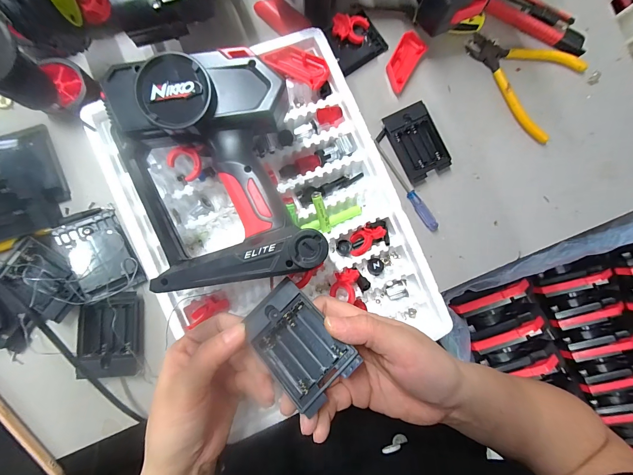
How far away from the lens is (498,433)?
0.235 meters

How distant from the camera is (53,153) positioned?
302mm

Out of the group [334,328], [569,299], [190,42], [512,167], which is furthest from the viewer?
[569,299]

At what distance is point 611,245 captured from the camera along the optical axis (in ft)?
1.378

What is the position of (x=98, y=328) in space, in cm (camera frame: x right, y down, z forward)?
(-22.2, 9.3, 29.7)

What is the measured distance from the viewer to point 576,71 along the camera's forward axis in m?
0.369

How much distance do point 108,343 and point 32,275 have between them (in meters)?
0.101

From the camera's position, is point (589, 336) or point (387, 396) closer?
point (387, 396)

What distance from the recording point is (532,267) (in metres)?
0.460

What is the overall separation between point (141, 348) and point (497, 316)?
590 millimetres

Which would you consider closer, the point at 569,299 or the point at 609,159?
the point at 609,159

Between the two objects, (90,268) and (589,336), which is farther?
(589,336)

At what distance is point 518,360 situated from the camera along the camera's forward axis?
55.2 cm

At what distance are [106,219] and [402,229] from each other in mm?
308

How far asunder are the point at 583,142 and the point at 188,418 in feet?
1.694

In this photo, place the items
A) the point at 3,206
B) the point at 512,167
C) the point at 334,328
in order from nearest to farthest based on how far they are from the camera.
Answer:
1. the point at 334,328
2. the point at 3,206
3. the point at 512,167

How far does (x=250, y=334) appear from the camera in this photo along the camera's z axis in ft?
0.705

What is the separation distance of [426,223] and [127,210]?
314 mm

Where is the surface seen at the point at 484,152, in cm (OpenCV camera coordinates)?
(20.8, -10.5, 36.1)

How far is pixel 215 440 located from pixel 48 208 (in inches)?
10.79

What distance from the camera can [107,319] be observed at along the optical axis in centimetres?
30.0

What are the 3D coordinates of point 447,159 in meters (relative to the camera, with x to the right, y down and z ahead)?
(0.153, -0.091, 0.341)

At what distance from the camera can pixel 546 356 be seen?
1.739 ft
